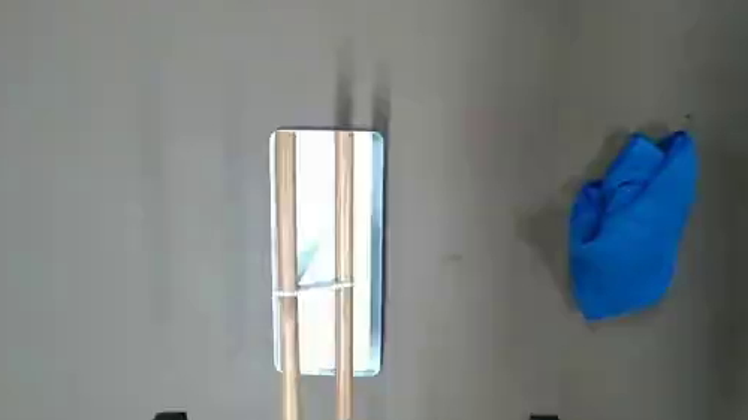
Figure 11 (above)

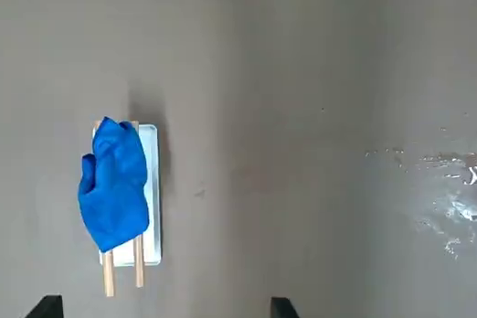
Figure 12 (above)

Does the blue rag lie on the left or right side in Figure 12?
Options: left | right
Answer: left
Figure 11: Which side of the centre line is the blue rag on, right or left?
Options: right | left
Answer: right
